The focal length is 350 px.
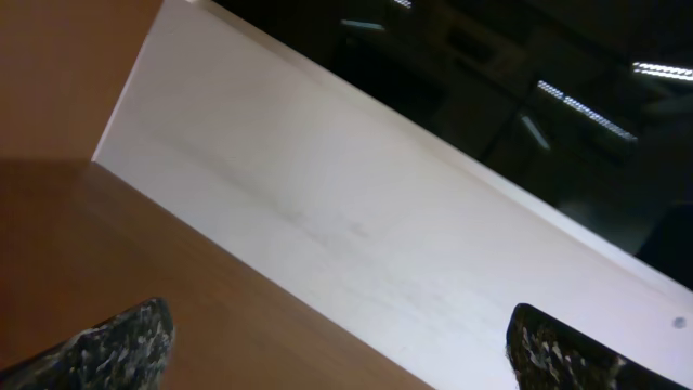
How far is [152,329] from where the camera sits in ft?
0.277

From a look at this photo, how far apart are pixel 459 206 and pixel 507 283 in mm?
158

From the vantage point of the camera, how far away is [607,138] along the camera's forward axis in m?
0.788

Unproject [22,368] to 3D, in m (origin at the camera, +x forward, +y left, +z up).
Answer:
(0.058, 0.054, -0.029)

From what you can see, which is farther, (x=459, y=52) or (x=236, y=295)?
(x=459, y=52)

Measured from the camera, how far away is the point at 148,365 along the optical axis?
0.083 m

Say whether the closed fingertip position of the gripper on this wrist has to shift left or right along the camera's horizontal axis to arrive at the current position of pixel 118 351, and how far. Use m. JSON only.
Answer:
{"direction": "left", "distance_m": 0.046}

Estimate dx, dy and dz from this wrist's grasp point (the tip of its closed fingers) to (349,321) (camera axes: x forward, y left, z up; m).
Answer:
(0.554, -0.004, -0.198)

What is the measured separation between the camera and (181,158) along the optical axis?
0.661 m

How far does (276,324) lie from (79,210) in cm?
34.0

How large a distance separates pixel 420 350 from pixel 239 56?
62.5 centimetres

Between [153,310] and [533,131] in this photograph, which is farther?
[533,131]

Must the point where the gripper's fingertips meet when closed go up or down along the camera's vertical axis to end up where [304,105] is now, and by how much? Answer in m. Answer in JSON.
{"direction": "up", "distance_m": 0.194}

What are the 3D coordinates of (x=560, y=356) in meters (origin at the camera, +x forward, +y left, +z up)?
(0.075, -0.046, -0.035)

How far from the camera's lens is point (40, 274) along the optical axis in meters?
0.377

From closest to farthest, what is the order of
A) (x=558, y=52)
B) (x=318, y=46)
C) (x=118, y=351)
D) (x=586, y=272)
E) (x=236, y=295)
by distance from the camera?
(x=118, y=351), (x=236, y=295), (x=586, y=272), (x=318, y=46), (x=558, y=52)

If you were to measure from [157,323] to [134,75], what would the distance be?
2.365 ft

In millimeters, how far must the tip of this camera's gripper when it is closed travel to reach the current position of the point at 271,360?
425

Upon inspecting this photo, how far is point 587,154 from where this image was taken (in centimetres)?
79.6

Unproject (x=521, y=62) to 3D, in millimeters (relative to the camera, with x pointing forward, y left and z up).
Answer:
(795, -396, 304)

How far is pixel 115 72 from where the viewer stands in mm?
623

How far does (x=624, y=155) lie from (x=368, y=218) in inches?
24.58

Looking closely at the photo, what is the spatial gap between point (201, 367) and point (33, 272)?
20.8cm

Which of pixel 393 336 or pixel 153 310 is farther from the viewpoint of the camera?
pixel 393 336

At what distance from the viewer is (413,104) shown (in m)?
0.834

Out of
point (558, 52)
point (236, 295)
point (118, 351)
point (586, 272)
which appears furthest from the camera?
point (558, 52)

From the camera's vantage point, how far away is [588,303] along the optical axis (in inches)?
23.44
